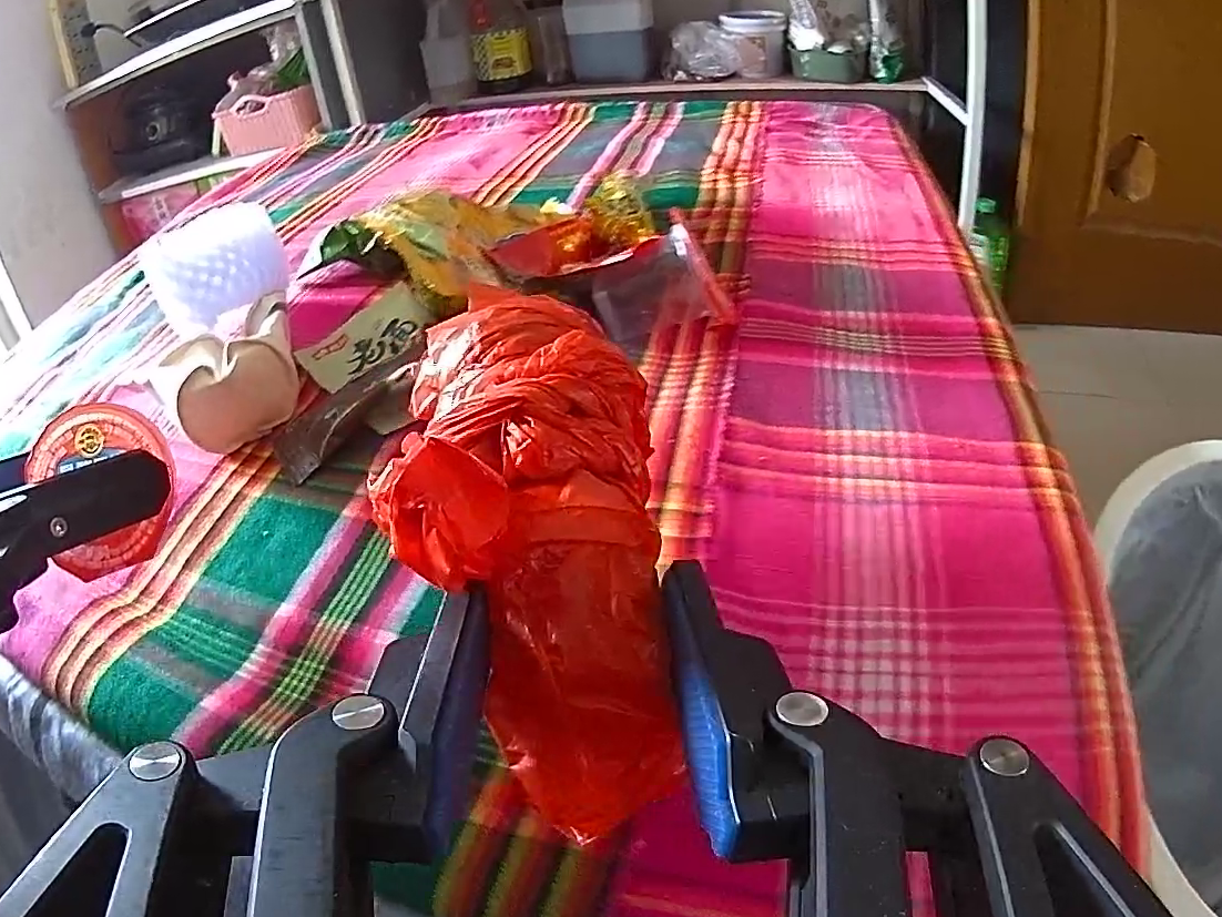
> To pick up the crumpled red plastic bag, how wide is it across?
The span of the crumpled red plastic bag from edge to edge is 3.8 centimetres.
